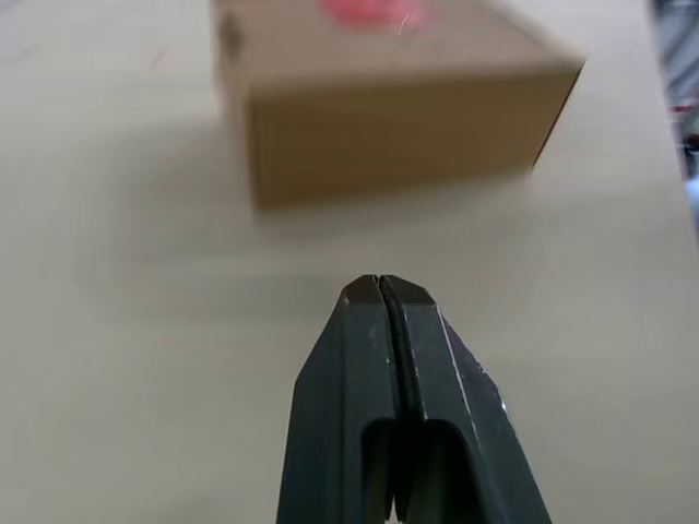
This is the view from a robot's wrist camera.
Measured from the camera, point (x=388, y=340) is 0.067 metres away.
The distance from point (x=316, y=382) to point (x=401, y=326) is 0.016 metres.
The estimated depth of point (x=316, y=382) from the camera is 0.063 metres.
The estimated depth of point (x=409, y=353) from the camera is 0.065 metres.
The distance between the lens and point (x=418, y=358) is 0.063 metres.
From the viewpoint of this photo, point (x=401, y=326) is 0.069 metres away.
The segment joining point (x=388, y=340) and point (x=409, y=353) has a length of 0.004 metres.
